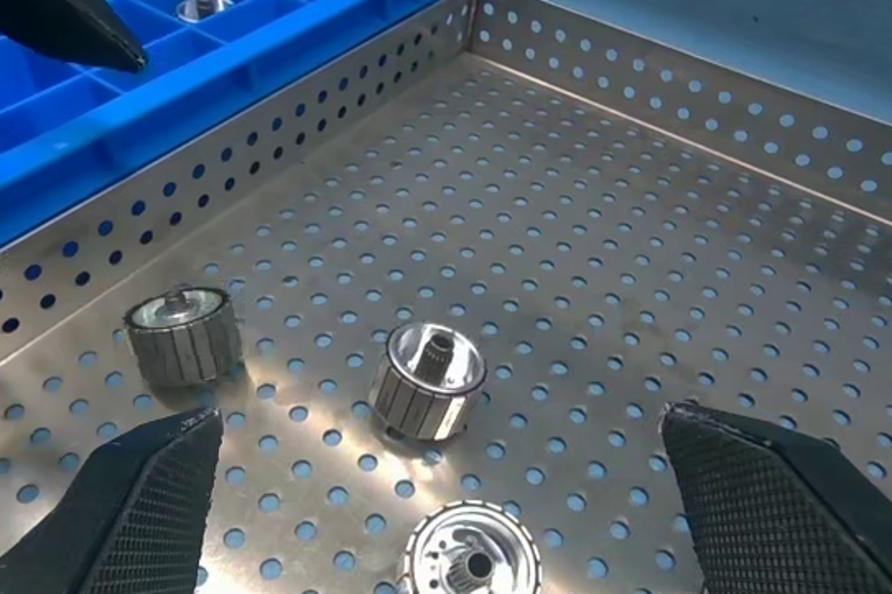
Planning a pinch grasp on the metal roller near <185, 334>: how wide is it? Answer in a sentence.
It measures about 3.8 cm.
distance camera the metal roller near <185, 334>
Answer in a sentence.
I'd estimate 22.6 cm.
